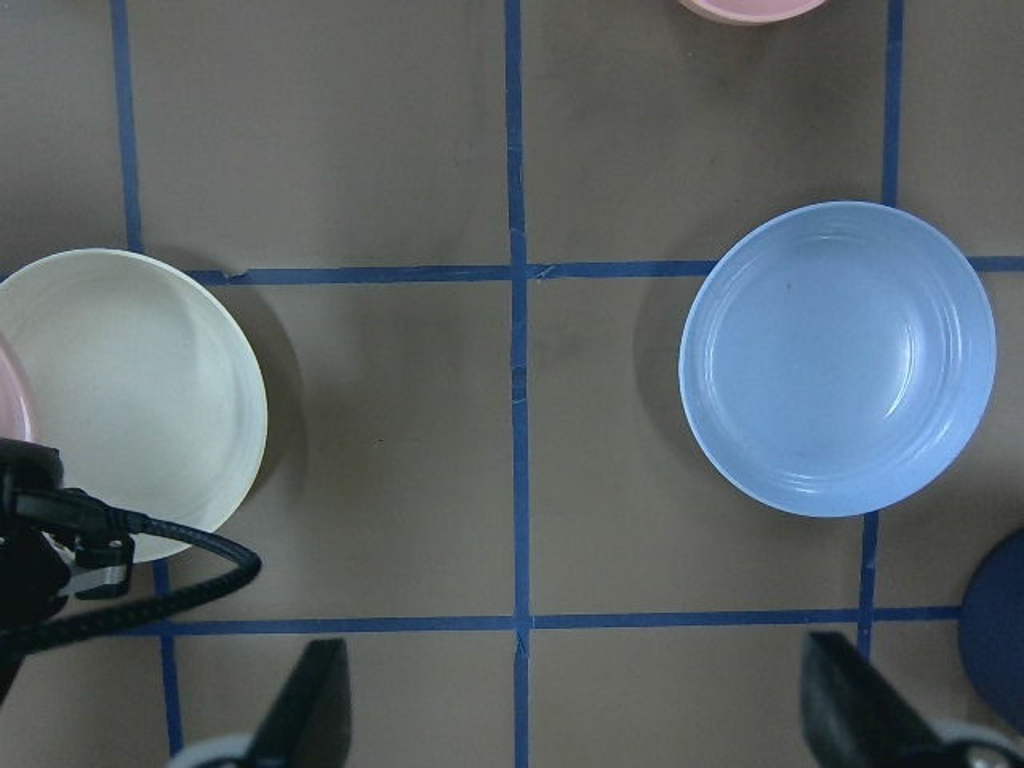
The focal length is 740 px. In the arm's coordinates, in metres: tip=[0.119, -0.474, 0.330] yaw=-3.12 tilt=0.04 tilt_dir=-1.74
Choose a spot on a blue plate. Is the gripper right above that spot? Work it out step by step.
Blue plate: at (837, 352)
Going straight down, the gripper lands at: (531, 432)
Offset right in the picture ≈ 0.202 m
Offset up in the picture ≈ 0.049 m
Picture right, in the arm's axes = (cos(yaw), sin(yaw)) = (cos(-3.12), sin(-3.12)) = (-1.000, -0.022)
Picture up, in the arm's axes = (-sin(yaw), cos(yaw)) = (0.022, -1.000)
Move = offset right × picture right + offset up × picture up = 0.202 × (-1.000, -0.022) + 0.049 × (0.022, -1.000) = (-0.201, -0.053) m
New position = tip + move = (0.119, -0.474) + (-0.201, -0.053) = (-0.082, -0.527) m
Distance to move = √((-0.201)² + (-0.053)²) = 0.208 m
Lined up (within 0.02 m)? 0.208 ≥ 0.02, so no
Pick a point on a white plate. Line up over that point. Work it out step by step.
White plate: at (140, 368)
Going straight down, the gripper lands at: (531, 432)
Offset right in the picture ≈ -0.255 m
Offset up in the picture ≈ 0.050 m
Picture right, in the arm's axes = (cos(yaw), sin(yaw)) = (cos(-3.12), sin(-3.12)) = (-1.000, -0.022)
Picture up, in the arm's axes = (-sin(yaw), cos(yaw)) = (0.022, -1.000)
Move = offset right × picture right + offset up × picture up = -0.255 × (-1.000, -0.022) + 0.050 × (0.022, -1.000) = (0.256, -0.044) m
New position = tip + move = (0.119, -0.474) + (0.256, -0.044) = (0.375, -0.518) m
Distance to move = √(0.256² + (-0.044)²) = 0.260 m
Lined up before moving (within 0.02 m)? 0.260 ≥ 0.02, so no
